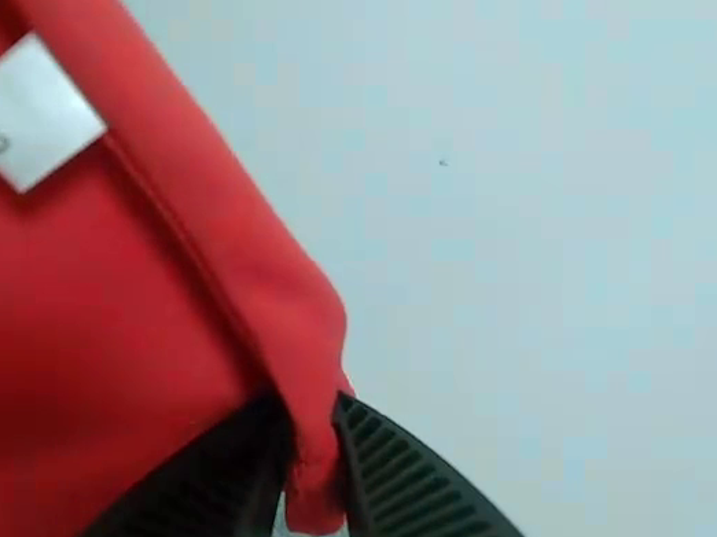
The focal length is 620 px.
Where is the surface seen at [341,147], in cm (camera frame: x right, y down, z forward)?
(-0.8, -5.7, 29.4)

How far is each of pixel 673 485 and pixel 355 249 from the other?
244 millimetres

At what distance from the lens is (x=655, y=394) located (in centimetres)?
33.4

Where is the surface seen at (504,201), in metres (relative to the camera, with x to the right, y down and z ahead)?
(0.068, -0.031, 0.288)

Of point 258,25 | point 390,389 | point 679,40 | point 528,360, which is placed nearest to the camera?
point 679,40

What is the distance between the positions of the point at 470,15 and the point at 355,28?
4.7 cm

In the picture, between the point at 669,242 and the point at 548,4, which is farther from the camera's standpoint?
the point at 669,242

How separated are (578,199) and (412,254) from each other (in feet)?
0.279

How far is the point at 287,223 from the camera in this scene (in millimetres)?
328

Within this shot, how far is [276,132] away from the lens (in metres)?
0.298

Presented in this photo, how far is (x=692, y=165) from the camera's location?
258 mm

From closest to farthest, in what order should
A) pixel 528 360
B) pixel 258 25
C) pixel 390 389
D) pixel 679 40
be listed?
pixel 679 40 < pixel 258 25 < pixel 528 360 < pixel 390 389

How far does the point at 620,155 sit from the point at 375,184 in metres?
0.109

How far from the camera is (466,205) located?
0.294m

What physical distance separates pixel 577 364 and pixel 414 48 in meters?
0.188

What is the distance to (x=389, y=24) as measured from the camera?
25.6 cm

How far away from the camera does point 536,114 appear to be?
0.261 metres

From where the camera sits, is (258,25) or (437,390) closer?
(258,25)

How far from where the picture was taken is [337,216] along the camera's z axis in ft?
1.043

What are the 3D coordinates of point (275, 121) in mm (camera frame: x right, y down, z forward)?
(-39, -70, 295)

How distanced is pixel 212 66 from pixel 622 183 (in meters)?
0.190

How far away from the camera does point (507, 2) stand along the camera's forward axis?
0.786ft
